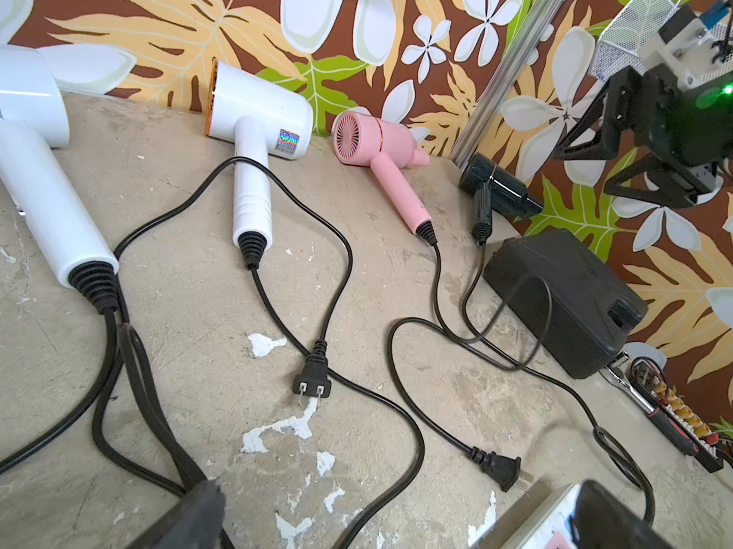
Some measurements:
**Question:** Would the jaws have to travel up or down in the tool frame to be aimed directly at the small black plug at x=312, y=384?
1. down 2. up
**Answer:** 1

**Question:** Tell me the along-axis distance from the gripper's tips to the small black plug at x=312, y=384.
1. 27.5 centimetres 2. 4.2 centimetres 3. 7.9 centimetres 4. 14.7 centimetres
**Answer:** 4

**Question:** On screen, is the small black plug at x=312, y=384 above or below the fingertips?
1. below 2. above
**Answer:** 2

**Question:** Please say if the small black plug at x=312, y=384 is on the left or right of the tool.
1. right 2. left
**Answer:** 2

